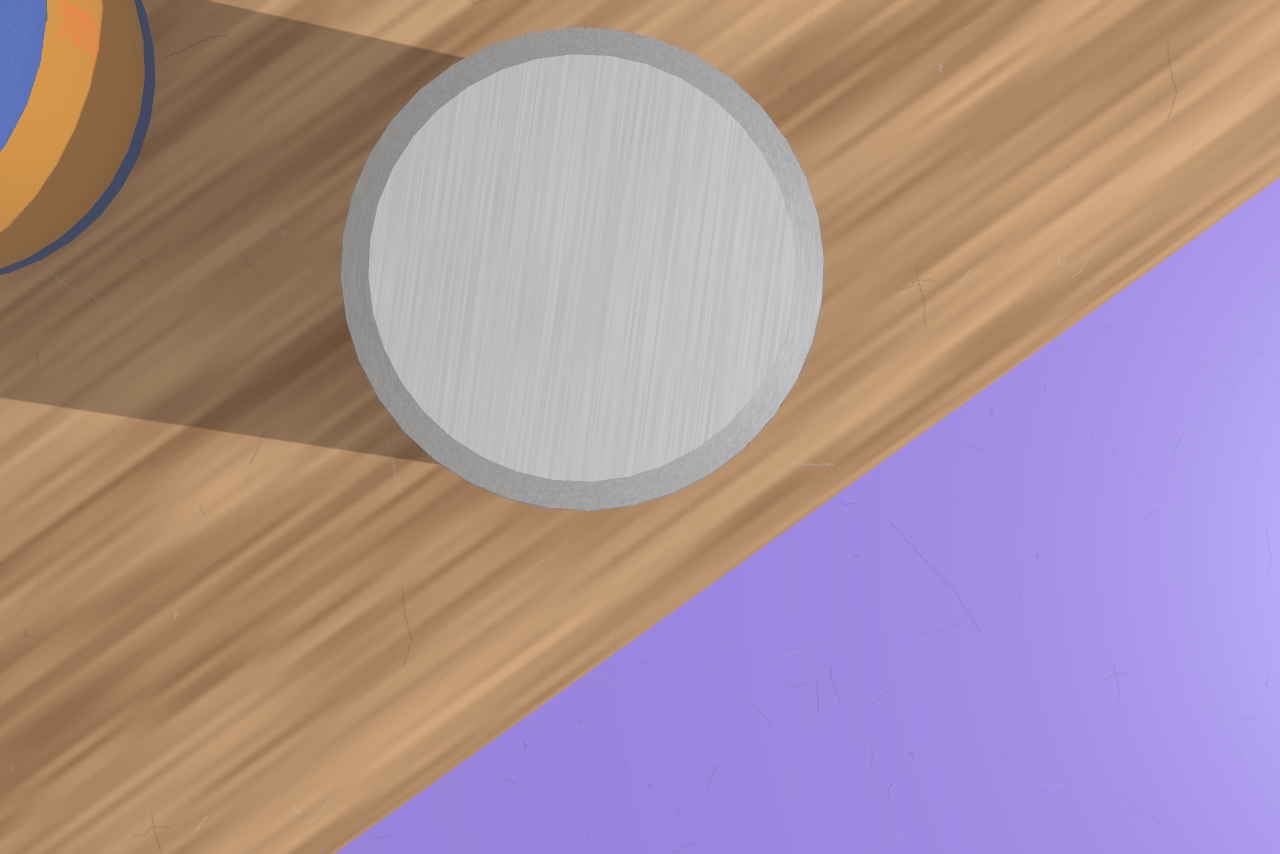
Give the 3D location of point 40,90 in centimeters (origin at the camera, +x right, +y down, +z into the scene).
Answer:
(-8.2, -4.6, 52.5)

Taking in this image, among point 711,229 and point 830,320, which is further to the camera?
point 830,320

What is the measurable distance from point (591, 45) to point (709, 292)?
37mm

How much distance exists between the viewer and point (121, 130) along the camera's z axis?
24.03 inches

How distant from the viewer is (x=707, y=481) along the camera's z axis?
2.103 ft

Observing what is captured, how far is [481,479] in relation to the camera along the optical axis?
1.712 feet

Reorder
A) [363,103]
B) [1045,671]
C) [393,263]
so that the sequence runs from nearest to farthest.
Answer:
[393,263] < [363,103] < [1045,671]

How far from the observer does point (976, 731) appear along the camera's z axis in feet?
5.069

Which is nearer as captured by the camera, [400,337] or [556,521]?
[400,337]

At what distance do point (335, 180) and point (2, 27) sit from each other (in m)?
0.149

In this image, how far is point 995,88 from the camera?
2.101 ft

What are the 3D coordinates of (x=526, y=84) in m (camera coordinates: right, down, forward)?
(-0.015, -0.046, 0.518)

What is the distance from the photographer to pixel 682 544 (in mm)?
641

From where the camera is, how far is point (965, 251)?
0.641 m

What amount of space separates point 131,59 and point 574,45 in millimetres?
114

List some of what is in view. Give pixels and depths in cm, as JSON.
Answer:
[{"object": "can", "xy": [582, 268], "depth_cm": 51.8}]

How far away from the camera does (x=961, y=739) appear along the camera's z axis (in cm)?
154.5

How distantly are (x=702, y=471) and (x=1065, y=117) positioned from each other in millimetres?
146
